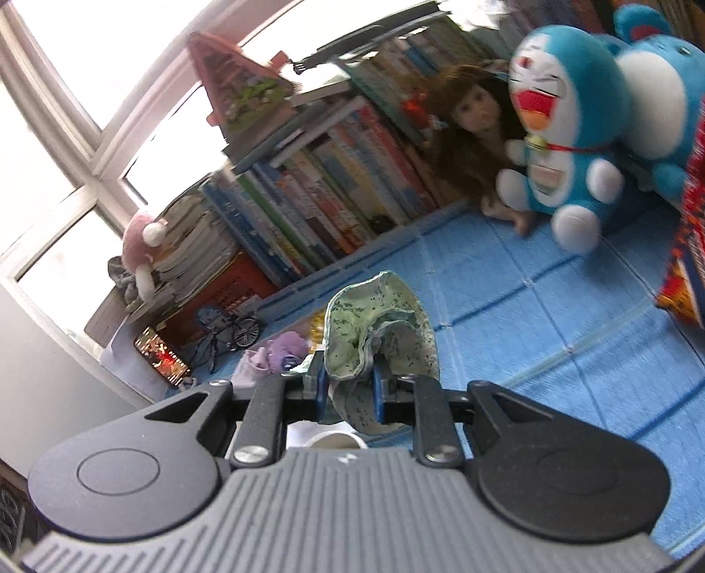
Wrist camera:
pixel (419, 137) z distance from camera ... 51.6 cm
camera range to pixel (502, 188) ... 40.1 cm
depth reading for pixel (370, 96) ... 49.0 cm
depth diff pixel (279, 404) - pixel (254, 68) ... -43.5 cm
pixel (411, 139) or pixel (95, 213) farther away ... pixel (95, 213)
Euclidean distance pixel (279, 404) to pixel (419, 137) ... 53.8 cm
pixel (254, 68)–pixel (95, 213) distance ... 66.3 cm
